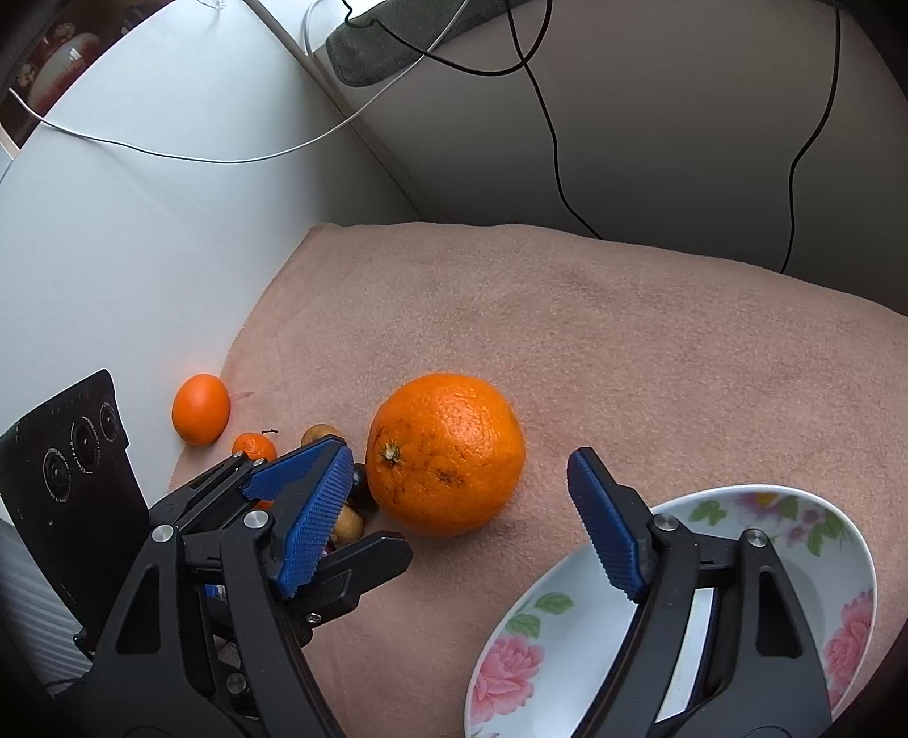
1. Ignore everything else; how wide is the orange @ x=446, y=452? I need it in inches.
2.5
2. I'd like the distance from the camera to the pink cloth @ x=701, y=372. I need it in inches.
5.4
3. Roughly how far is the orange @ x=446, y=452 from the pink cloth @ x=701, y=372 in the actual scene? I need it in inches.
4.9
